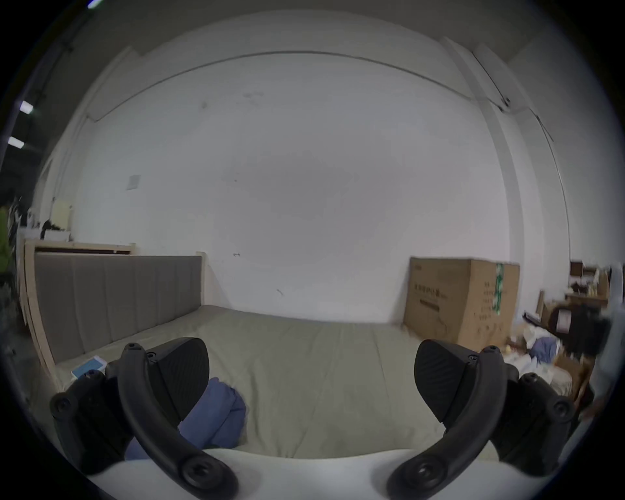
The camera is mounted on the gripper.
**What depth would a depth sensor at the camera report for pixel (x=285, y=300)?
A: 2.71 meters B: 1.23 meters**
B: 1.23 meters

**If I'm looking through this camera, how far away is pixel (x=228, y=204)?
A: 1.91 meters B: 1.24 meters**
B: 1.24 meters

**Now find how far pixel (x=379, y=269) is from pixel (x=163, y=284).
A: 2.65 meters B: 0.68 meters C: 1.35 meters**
C: 1.35 meters

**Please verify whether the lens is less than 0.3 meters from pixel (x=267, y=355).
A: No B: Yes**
A: No

